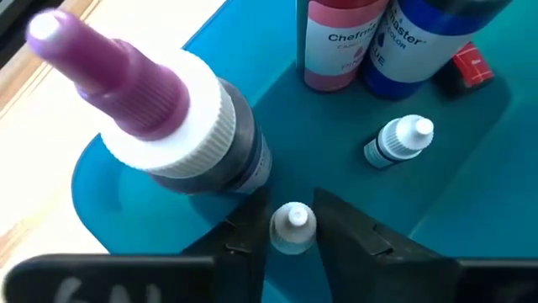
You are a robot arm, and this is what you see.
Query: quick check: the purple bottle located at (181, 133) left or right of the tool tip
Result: Confirmed: left.
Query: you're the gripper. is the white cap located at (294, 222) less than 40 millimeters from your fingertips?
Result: yes
